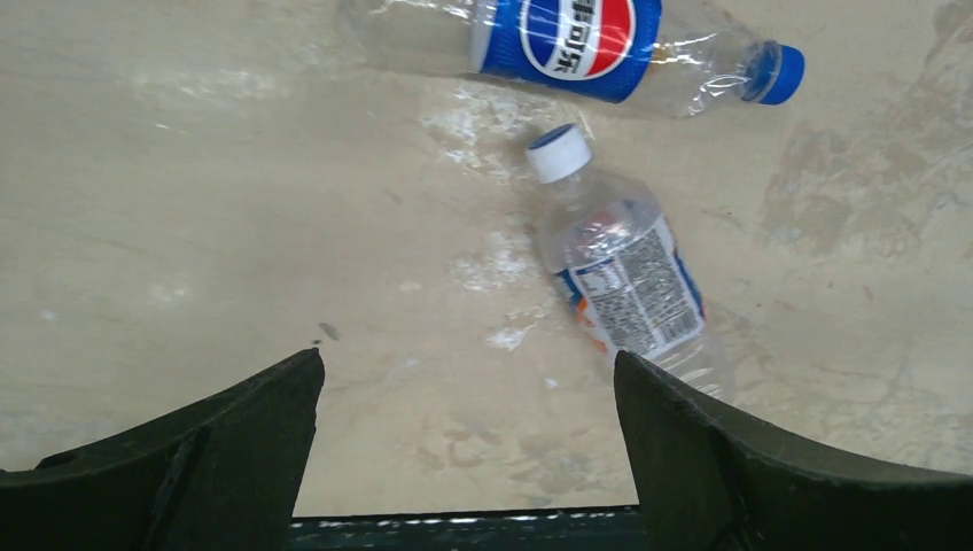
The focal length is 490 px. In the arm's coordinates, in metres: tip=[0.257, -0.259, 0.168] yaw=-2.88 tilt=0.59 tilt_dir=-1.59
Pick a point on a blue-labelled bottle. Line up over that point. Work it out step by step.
Blue-labelled bottle: at (574, 40)
Where the gripper would land: (429, 250)
Error right in the picture ≈ 0.061 m
Error up in the picture ≈ 0.107 m
Picture right, in the arm's axes = (cos(yaw), sin(yaw)) = (cos(-2.88), sin(-2.88)) = (-0.966, -0.259)
Picture up, in the arm's axes = (-sin(yaw), cos(yaw)) = (0.259, -0.966)
Move = error right × picture right + error up × picture up = 0.061 × (-0.966, -0.259) + 0.107 × (0.259, -0.966) = (-0.031, -0.119) m
New position = tip + move = (0.257, -0.259) + (-0.031, -0.119) = (0.226, -0.378) m
Distance to move = √((-0.031)² + (-0.119)²) = 0.123 m
Lined up to begin with (within 0.02 m)? 0.123 ≥ 0.02, so no
